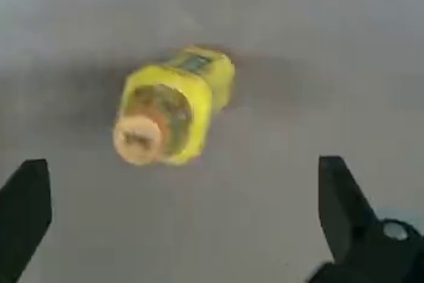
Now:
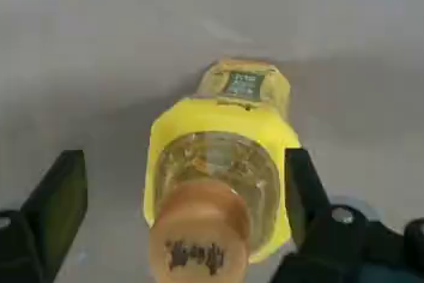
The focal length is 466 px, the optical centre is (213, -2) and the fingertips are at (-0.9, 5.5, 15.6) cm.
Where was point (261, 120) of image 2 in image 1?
[192, 84]
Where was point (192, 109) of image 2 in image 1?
[153, 71]
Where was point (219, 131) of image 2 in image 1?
[166, 85]
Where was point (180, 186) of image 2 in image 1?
[140, 109]
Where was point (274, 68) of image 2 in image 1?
[224, 57]
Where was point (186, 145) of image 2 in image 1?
[146, 90]
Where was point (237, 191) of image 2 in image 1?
[171, 117]
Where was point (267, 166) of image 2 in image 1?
[189, 109]
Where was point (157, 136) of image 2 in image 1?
[133, 84]
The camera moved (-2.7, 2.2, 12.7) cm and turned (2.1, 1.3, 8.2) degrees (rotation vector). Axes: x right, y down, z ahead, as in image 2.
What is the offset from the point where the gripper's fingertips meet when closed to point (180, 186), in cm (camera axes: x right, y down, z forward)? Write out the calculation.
Match in image 1: (140, 109)
Lens distortion: small
Corrected for the turn = (140, 109) rotated by (-2.1, -1.3, -8.2) degrees = (146, 138)
Parallax in y = 138 - 186 = -48 px
Pixels from centre = 138 - (-2) = 140 px
Depth = (focal length · move down - pixels from centre · move ahead) / parallax = (466 · 2.2 - 140 · 12.7) / (-48) = (1025.2 - 1778) / (-48) = -752.8 / (-48) = 15.7 cm
Right of the camera = (x - centre x) · depth / focal length = (180 - 213) · 15.7 / 466 = -1.1 cm
Down from the camera = (y - centre y) · depth / focal length = (186 - (-2)) · 15.7 / 466 = 6.3 cm
From the fingertips = (right, down, depth) - fingertips = (-1.1, 6.3, 15.7) - (-0.9, 5.5, 15.6) = (-0.2, 0.8, 0.1) cm
Between the fingers? yes
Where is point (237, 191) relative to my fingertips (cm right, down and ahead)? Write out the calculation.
Match in image 1: (171, 117)
Lens distortion: small
Corrected for the turn = (171, 117) rotated by (-2.1, -1.3, -8.2) degrees = (179, 141)
Parallax in x = 179 - 237 = -58 px
Pixels from centre = 179 - 213 = -34 px
Depth = (focal length · move right - pixels from centre · move ahead) / parallax = (466 · (-2.7) - (-34) · 12.7) / (-58) = (-1258.2 - (-431.8)) / (-58) = -826.4 / (-58) = 14.2 cm
Right of the camera = (x - centre x) · depth / focal length = (237 - 213) · 14.2 / 466 = 0.7 cm
Down from the camera = (y - centre y) · depth / focal length = (191 - (-2)) · 14.2 / 466 = 5.9 cm
From the fingertips = (right, down, depth) - fingertips = (0.7, 5.9, 14.2) - (-0.9, 5.5, 15.6) = (1.6, 0.4, -1.4) cm
Between the fingers? yes
